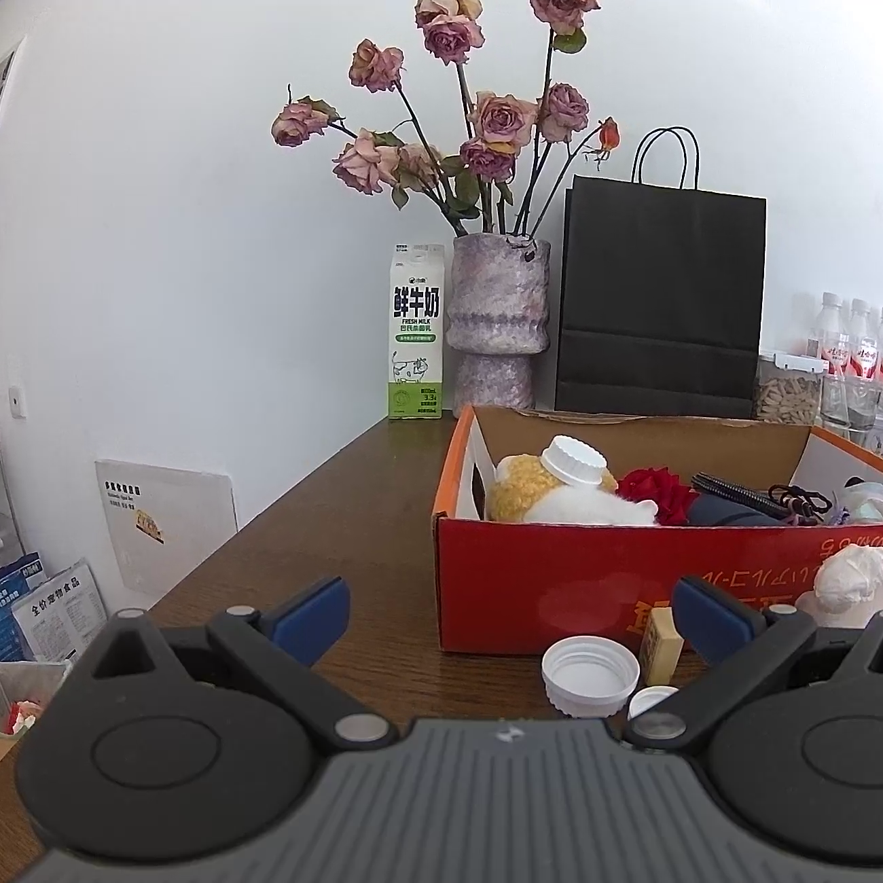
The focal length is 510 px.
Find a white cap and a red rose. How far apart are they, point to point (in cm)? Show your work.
White cap: at (570, 461), depth ≈ 30.1 cm
Red rose: at (657, 485), depth ≈ 32.0 cm
Offset in the image plane ≈ 6.2 cm
Depth offset = 32.0 − 30.1 = 1.9 cm
Total distance = √(offset in the image plane² + depth offset²) = √(6.2² + 1.9²) = 6.5 cm
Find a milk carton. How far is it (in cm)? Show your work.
Pixel: (416, 326)
Opposite edges: (390, 330), (442, 331)
Span in pixels = √((442 − 390)² + (331 − 330)²) = 52 px
Physical span ≈ 6.8 cm
Distance = focal length × physical span / span in pixels = 510 × 6.8 / 52 = 66.7 cm
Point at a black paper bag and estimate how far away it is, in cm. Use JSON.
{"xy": [665, 271], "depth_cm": 57.9}
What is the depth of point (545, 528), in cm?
20.2
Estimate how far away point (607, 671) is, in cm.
20.0
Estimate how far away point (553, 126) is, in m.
0.481
